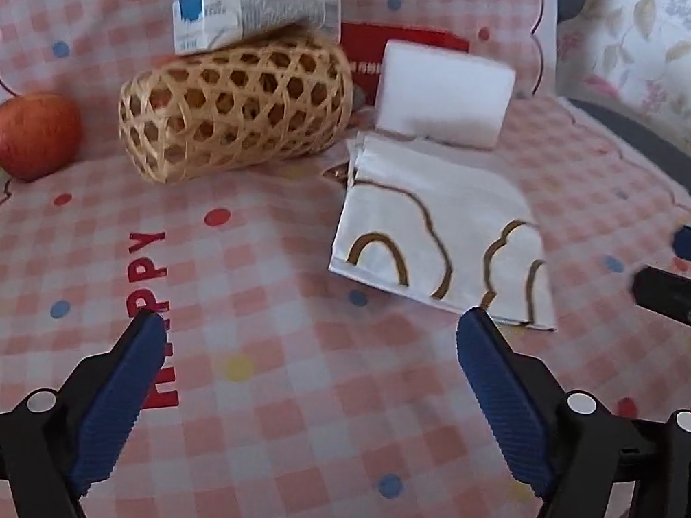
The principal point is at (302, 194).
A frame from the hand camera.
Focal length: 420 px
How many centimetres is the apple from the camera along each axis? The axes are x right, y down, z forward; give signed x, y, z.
-20.3, -5.1, 26.5

